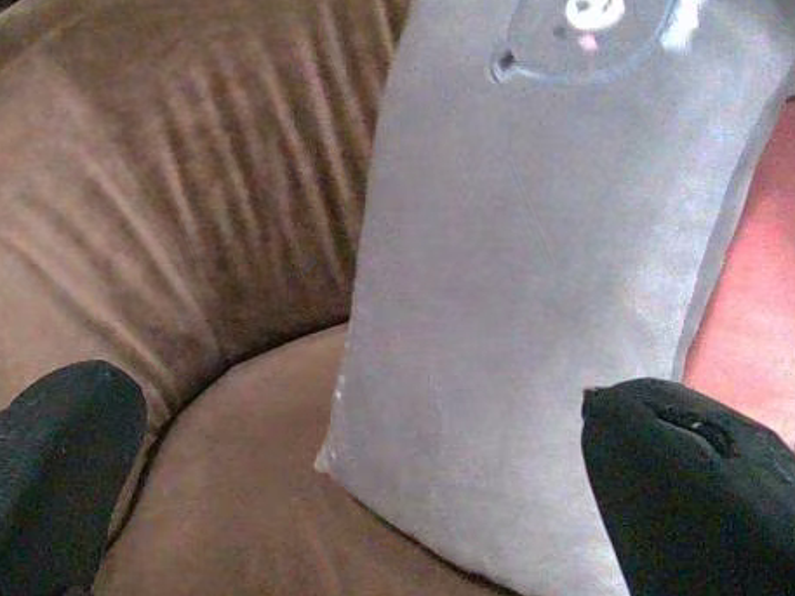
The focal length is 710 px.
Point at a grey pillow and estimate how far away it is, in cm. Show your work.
Location: (552, 278)
Endpoints: (372, 168), (711, 289)
Apparent size = √((711 − 372)² + (289 − 168)²) = 360 px
Physical size ≈ 21.1 cm
Depth = focal length × physical size / apparent size = 710 × 21.1 / 360 = 41.6 cm
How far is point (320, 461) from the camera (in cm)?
60.2
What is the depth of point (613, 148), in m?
0.359
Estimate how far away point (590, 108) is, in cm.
36.0
